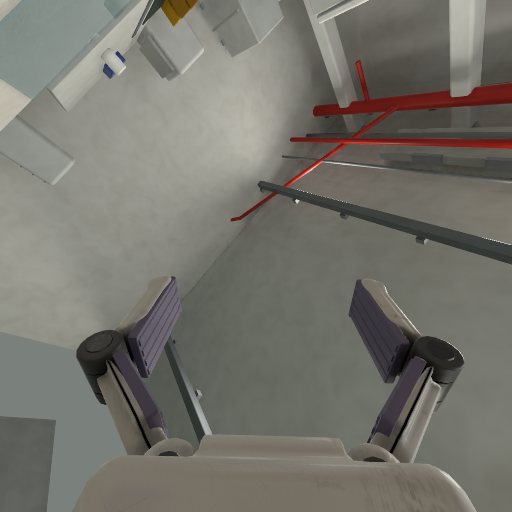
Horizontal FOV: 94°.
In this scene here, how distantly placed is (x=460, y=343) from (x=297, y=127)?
6.03 m

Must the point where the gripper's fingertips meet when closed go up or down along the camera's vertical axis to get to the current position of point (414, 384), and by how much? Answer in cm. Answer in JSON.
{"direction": "down", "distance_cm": 1.8}

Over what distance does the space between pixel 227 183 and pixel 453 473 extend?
6.12 metres

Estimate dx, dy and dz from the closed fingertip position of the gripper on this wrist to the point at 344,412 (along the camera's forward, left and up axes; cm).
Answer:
(310.8, -119.6, -210.2)

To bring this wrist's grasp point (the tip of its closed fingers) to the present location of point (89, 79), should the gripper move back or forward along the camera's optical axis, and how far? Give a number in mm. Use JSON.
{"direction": "forward", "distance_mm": 2458}

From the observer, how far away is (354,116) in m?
5.95

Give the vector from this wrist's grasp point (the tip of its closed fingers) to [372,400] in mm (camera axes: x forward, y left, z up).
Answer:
(3009, -1528, -1879)

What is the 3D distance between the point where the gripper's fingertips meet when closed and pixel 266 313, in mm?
4842

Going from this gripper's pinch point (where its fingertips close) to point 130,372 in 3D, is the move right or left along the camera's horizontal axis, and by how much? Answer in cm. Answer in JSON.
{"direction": "left", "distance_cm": 4.6}

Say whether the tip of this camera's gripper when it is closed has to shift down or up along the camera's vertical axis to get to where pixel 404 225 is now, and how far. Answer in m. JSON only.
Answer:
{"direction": "up", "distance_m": 0.474}

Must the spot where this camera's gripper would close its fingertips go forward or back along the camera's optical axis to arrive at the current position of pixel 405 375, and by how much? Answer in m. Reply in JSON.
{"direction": "back", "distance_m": 0.057}

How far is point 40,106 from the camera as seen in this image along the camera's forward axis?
384.8 centimetres

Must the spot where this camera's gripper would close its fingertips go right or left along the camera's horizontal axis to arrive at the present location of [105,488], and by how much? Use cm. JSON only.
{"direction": "left", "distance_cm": 3.2}

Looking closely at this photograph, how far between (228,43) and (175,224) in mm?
3844

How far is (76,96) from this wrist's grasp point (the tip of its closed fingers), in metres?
3.85

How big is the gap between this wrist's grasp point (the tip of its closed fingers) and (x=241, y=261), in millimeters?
6020

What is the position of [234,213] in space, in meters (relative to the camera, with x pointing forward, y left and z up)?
(6.535, 0.588, 1.163)

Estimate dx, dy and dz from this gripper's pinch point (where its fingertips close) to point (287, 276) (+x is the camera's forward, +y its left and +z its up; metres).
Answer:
(4.907, -0.660, -0.411)

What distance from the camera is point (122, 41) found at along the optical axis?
2431mm

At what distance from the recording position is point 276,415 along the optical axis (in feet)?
12.15
